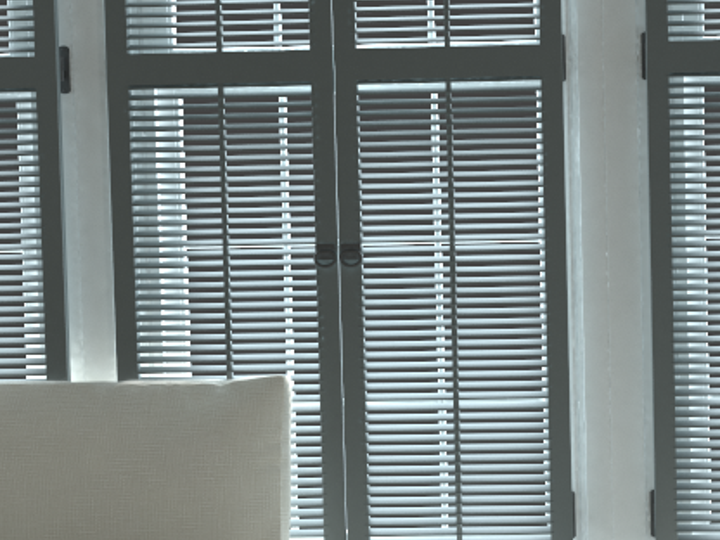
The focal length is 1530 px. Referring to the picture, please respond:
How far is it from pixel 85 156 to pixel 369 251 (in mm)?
587

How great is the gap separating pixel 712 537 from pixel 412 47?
3.57 ft

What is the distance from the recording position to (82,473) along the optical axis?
2.89 metres

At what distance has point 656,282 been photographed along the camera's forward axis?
2.86m

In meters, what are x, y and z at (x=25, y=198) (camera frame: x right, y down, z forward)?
(-0.65, -0.14, 3.09)

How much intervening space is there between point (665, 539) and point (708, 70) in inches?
35.1

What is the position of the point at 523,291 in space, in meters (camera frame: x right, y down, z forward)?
(0.31, 0.04, 2.89)

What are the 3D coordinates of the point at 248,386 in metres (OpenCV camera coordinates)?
(-0.20, 0.22, 2.92)

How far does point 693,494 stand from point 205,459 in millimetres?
916

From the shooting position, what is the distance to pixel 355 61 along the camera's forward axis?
2.88m

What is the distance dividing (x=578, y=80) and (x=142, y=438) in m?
1.05

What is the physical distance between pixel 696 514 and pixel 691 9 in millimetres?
962

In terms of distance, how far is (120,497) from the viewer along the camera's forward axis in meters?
2.88

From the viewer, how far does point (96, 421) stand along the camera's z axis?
292cm

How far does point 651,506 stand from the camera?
296 centimetres

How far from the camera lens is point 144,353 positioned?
3.07 metres

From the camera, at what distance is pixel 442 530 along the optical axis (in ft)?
9.76

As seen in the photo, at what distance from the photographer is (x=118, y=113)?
2.95 metres
